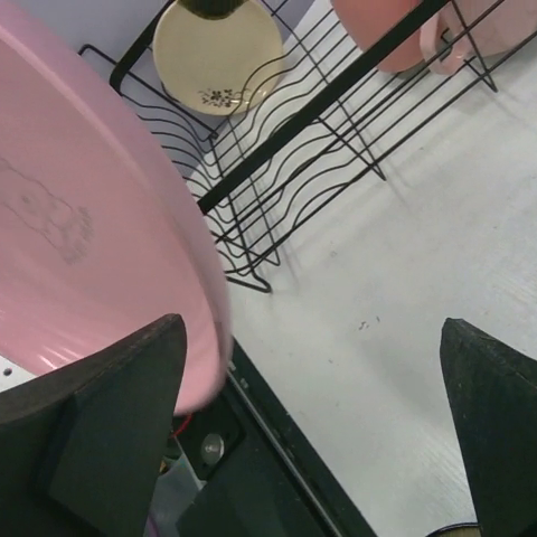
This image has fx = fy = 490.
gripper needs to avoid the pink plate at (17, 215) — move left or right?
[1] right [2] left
[1]
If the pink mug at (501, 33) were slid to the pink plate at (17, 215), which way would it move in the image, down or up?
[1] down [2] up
[1]
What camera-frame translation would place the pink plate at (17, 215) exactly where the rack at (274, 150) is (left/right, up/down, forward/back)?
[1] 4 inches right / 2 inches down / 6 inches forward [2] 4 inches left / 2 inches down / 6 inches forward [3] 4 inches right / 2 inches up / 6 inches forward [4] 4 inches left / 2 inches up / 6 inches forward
[3]
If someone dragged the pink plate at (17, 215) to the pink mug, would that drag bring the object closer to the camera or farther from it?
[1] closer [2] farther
[2]
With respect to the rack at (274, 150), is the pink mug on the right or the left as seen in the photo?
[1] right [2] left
[1]
